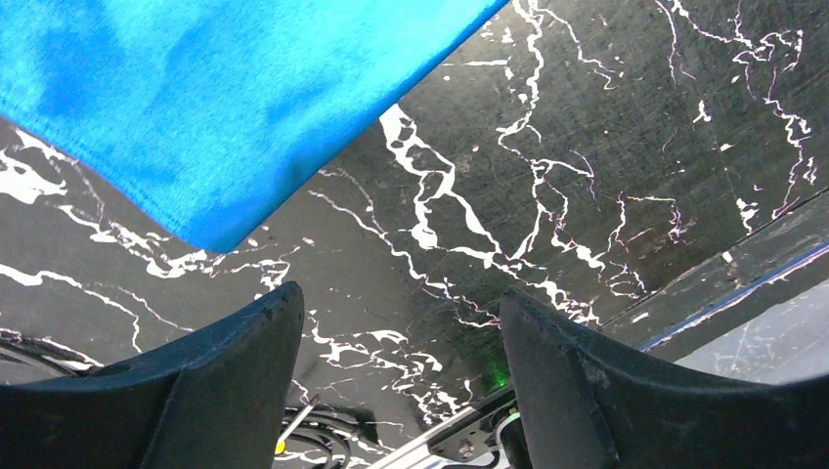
can u tell if the cloth seen at [205, 97] is left or right of gripper

left

Give the along-axis distance from the fingertip plane to the cloth seen at [205, 97].

about 2.6 inches

